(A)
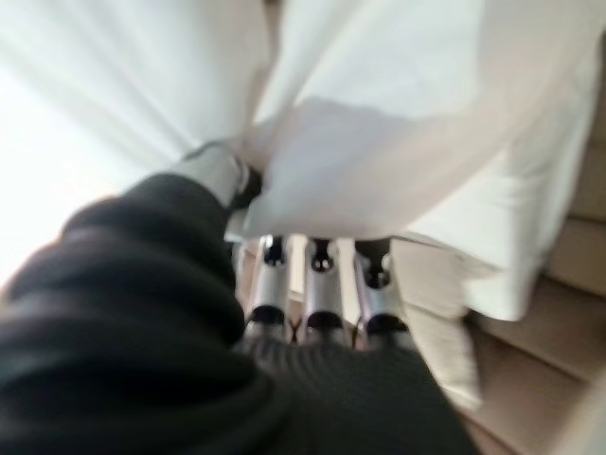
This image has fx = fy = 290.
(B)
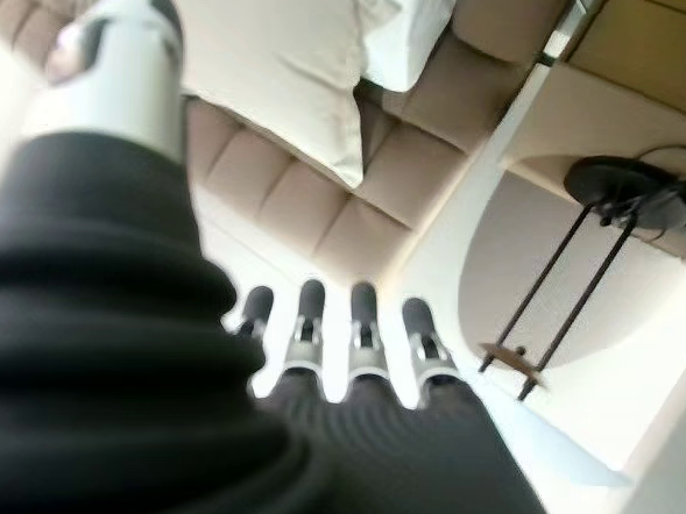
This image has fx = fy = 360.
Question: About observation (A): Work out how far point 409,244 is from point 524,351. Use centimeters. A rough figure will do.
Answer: ~33 centimetres

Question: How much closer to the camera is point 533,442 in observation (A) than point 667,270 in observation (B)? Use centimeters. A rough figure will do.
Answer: 13 centimetres

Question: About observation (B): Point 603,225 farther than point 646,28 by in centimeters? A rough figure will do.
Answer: ~20 centimetres

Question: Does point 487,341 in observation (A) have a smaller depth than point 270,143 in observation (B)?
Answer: yes

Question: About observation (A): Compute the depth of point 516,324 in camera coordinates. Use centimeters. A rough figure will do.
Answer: ~66 centimetres

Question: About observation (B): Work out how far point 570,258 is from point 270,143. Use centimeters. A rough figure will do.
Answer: ~68 centimetres

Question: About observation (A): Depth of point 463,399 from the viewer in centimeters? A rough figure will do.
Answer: ~67 centimetres

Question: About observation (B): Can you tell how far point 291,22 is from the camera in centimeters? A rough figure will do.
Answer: ~57 centimetres

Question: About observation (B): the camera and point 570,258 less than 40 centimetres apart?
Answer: no

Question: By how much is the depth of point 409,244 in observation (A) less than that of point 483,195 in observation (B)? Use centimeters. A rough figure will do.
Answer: 13 centimetres

